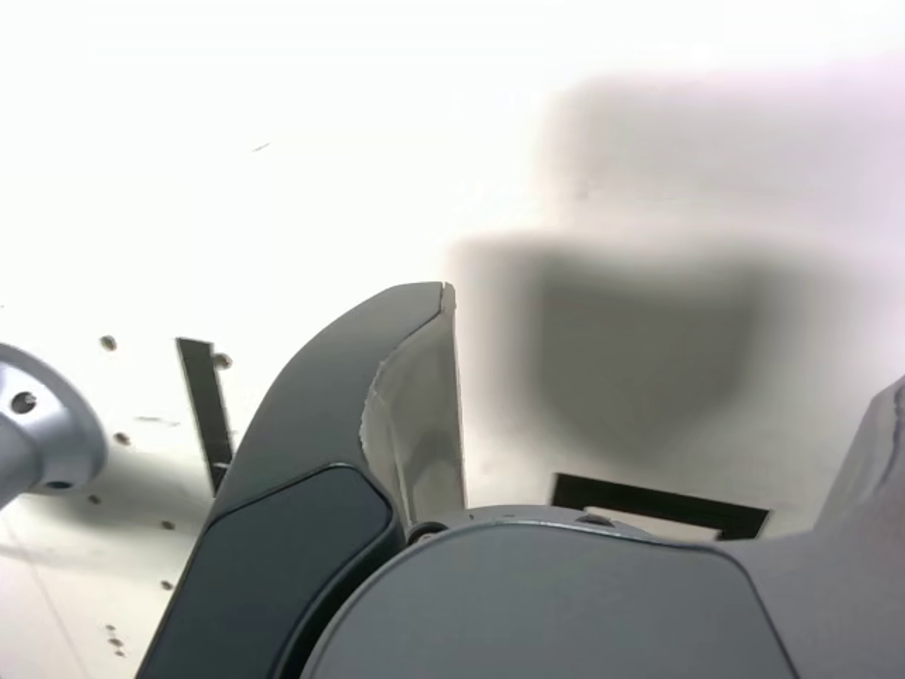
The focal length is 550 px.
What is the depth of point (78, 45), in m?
0.21
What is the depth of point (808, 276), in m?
0.19
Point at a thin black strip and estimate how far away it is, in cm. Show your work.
Location: (740, 522)
Edge pixels: (554, 491), (760, 528)
Apparent span = √((760 - 554)² + (528 - 491)²) = 209 px
Physical span ≈ 9.5 cm
Distance from the camera = focal length × physical span / apparent span = 550 × 9.5 / 209 = 25.0 cm
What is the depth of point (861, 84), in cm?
16.4
